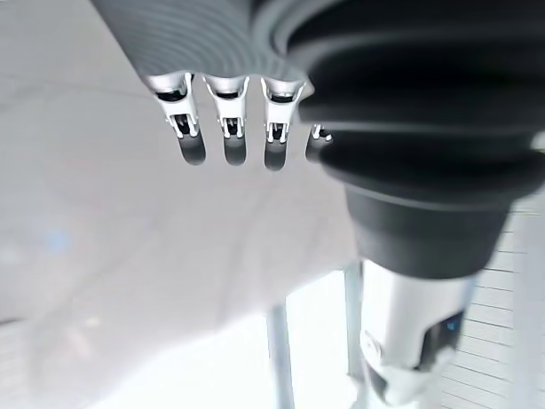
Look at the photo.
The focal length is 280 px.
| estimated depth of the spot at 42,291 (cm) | 65.9 |
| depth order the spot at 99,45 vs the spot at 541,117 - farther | spot at 99,45 |
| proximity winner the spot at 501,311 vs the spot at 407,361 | spot at 407,361 |
